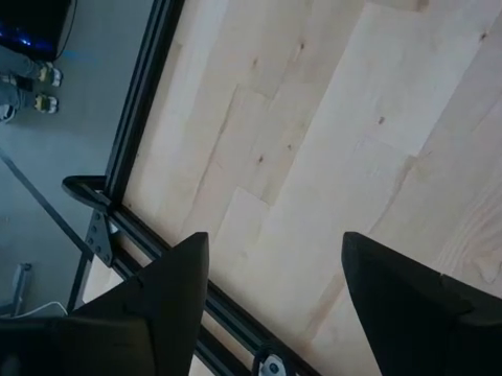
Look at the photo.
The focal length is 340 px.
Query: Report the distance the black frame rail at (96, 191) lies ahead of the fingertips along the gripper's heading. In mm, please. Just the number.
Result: 333
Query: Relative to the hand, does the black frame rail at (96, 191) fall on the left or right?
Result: left
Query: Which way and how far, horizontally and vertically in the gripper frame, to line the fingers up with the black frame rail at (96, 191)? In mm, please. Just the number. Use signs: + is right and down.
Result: [-216, 101]
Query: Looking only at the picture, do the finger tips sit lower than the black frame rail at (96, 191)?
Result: yes
